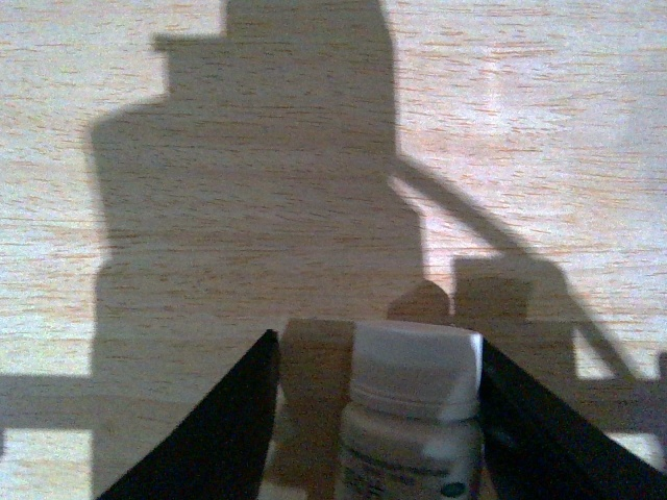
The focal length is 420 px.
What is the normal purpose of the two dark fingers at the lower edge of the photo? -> They are normally used for grasping and holding objects.
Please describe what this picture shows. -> The picture shows a white-capped bottle between two dark gripper fingers at the bottom of the view, above a light wooden surface covered by large shadows.
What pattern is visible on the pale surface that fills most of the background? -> The surface has a wood grain pattern of fine, darker horizontal streaks.
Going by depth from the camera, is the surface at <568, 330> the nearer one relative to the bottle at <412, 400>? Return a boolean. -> False
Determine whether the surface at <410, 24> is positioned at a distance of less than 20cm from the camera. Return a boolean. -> True
